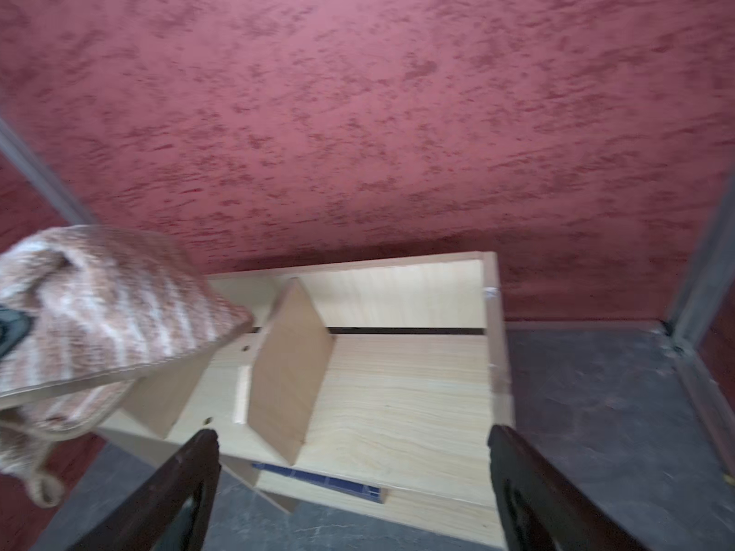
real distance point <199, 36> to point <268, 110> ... 4.9 in
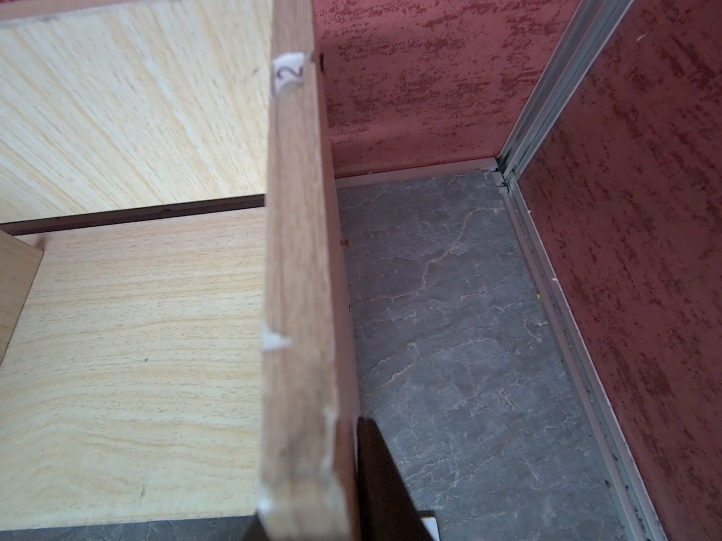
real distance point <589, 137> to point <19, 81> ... 20.6 in
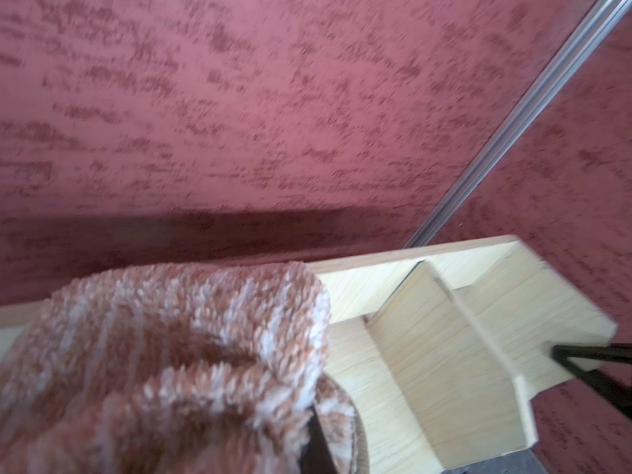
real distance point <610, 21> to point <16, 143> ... 35.3 in
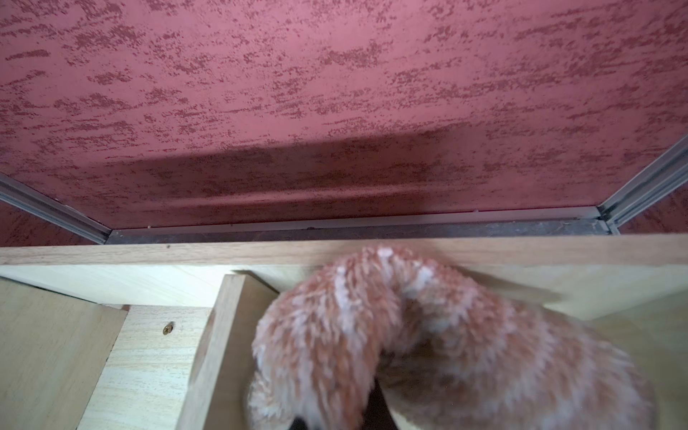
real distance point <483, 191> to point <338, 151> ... 11.5 in
